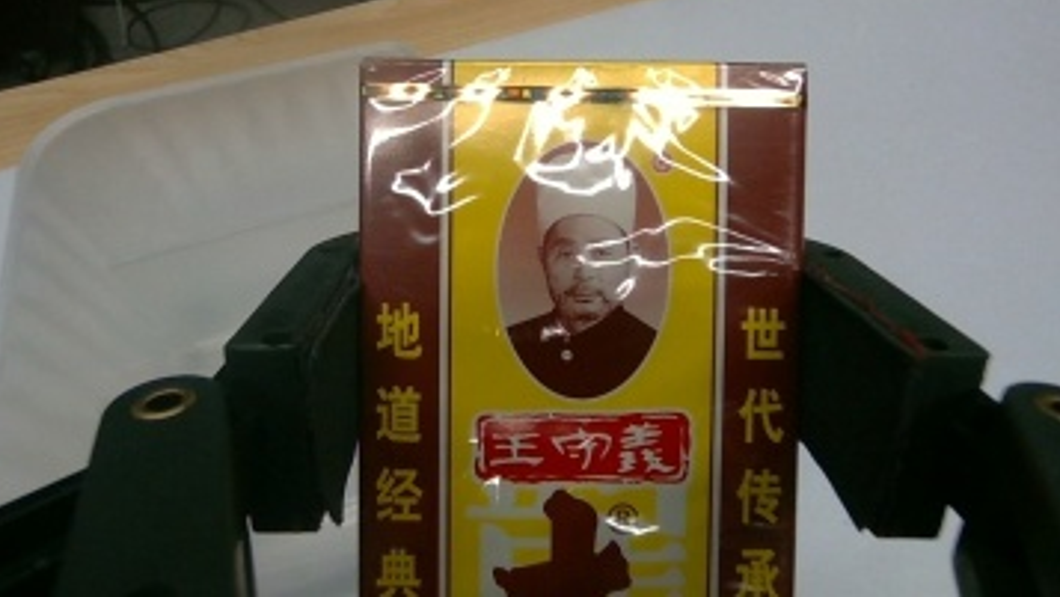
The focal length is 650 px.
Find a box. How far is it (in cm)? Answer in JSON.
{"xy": [580, 191], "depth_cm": 7.6}
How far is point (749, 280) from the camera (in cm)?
7.7
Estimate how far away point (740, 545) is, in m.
0.076
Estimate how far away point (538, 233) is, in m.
0.076
